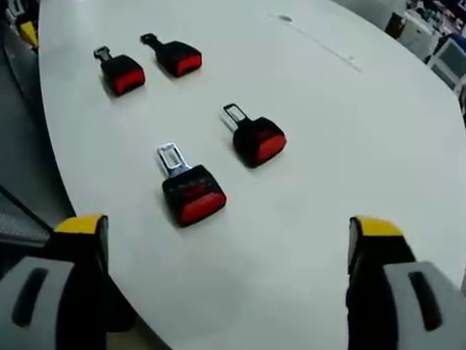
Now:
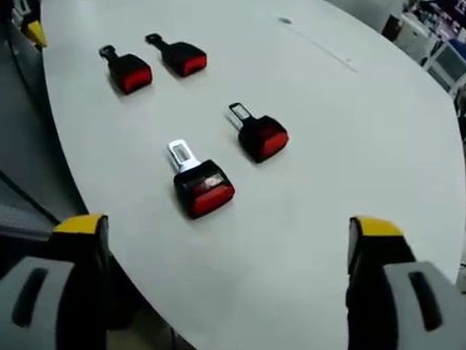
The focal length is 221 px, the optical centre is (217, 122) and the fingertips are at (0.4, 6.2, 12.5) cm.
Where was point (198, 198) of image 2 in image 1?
[187, 205]
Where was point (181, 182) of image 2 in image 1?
[170, 189]
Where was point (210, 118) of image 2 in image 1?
[204, 119]
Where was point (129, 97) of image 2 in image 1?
[121, 99]
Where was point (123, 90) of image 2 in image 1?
[115, 91]
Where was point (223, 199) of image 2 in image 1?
[214, 207]
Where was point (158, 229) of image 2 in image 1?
[147, 237]
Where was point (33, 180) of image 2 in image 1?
[25, 186]
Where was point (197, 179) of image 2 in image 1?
[186, 186]
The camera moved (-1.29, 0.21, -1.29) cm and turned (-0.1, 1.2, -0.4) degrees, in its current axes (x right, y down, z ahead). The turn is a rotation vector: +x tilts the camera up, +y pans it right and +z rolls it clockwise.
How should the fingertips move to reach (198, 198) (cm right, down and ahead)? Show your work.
Match in image 1: (187, 205)
Lens distortion: small
Without the rotation = (187, 205) rotated by (0.1, -1.2, 0.4) degrees = (182, 205)
Parallax in x = 182 − 198 = -16 px
Pixels from centre = 182 − 217 = -35 px
Depth = (focal length × move right − pixels from centre × move ahead) ÷ parallax = (221 × (-1.29) − (-35) × (-1.29)) ÷ (-16) = (-285.09 − 45.15) ÷ (-16) = -330.24 ÷ (-16) = 20.6 cm
Right of the camera ≈ -1.9 cm
Down from the camera ≈ 7.4 cm
Offset = (right, down, depth) − fingertips = (-1.9, 7.4, 20.6) − (0.4, 6.2, 12.5) = (-2.3, 1.2, 8.1) cm
Would closing now pinch that exact spot? no
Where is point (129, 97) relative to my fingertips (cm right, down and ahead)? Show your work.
Match in image 1: (121, 99)
Lens distortion: too large to triangulate
Depth ≈ 29.7 cm
Right of the camera ≈ -12.6 cm
Down from the camera ≈ -3.6 cm
Offset = (right, down, depth) − fingertips = (-12.6, -3.6, 29.7) − (0.4, 6.2, 12.5) = (-13.0, -9.8, 17.2) cm
Would closing now pinch that exact spot? no
